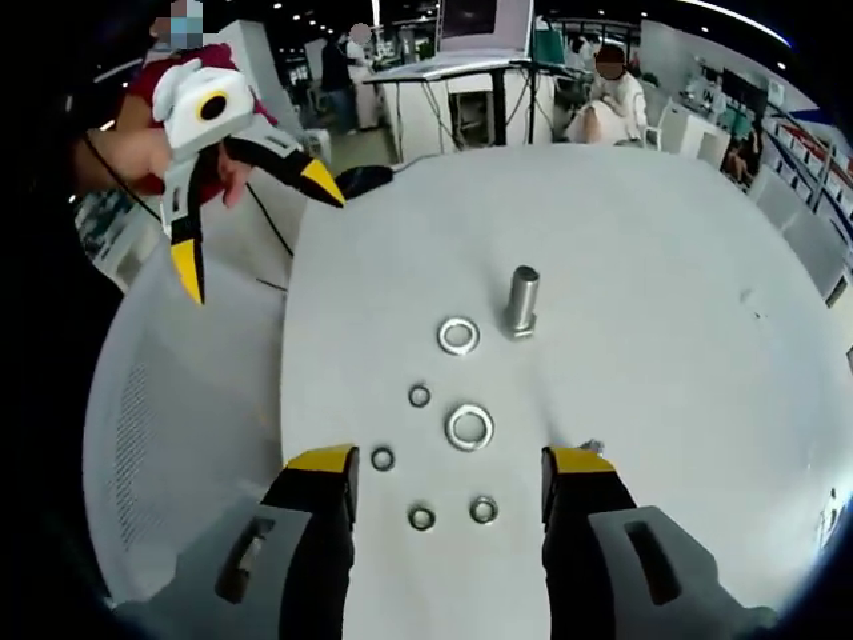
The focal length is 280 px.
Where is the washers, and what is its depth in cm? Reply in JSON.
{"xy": [469, 427], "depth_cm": 19.6}
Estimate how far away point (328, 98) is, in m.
2.581
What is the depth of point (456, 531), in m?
0.155
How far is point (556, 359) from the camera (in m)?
0.215
